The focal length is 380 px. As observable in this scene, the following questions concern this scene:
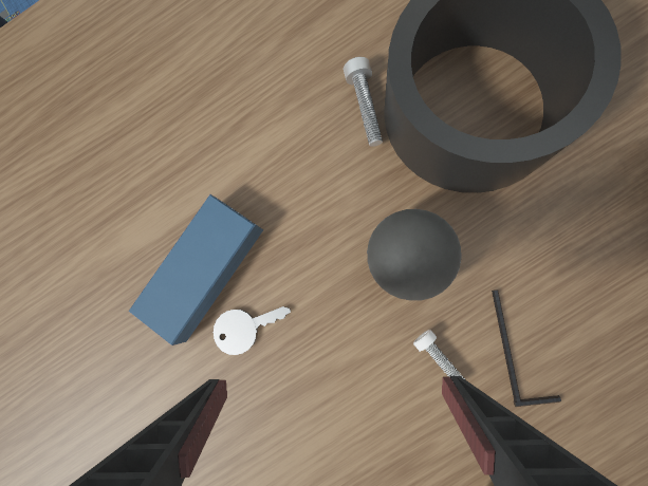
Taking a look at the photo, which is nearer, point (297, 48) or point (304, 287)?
point (304, 287)

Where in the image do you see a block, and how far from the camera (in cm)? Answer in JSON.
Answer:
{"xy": [196, 270], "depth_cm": 20.1}

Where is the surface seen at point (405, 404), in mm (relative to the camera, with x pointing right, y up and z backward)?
(42, -84, -196)

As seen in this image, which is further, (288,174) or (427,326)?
(288,174)

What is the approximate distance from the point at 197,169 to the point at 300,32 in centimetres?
10.4

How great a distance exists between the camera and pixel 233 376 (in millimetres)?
209

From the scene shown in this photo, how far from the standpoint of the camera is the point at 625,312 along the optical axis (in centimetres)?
18.9

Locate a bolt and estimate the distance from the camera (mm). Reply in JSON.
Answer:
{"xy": [436, 353], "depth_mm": 190}

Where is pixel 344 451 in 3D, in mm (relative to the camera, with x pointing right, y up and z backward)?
(10, -109, -196)

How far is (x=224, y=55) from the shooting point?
23.6 cm

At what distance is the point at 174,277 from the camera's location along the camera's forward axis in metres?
0.20

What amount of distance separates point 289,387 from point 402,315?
0.237 feet

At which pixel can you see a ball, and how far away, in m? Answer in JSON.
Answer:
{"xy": [413, 255], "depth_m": 0.162}

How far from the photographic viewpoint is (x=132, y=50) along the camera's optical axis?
24.4 centimetres

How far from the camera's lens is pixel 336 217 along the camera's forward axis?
8.41 inches

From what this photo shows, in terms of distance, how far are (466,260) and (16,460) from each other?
0.28m

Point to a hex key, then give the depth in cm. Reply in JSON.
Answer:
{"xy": [511, 363], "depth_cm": 19.0}

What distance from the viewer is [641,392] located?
184 millimetres

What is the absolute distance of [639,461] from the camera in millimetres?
180

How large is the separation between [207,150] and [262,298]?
0.10m
